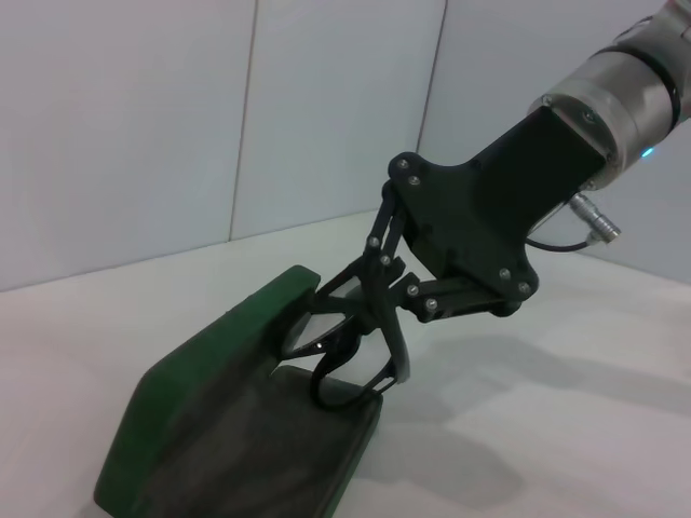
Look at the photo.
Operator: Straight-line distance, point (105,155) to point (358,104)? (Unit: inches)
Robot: 14.1 inches
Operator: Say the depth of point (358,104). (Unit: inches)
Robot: 30.2 inches
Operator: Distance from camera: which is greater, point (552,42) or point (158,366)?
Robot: point (552,42)
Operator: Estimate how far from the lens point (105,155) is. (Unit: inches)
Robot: 19.1 inches
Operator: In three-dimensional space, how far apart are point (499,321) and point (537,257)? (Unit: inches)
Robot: 10.2 inches
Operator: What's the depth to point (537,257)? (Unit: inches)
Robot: 31.2 inches
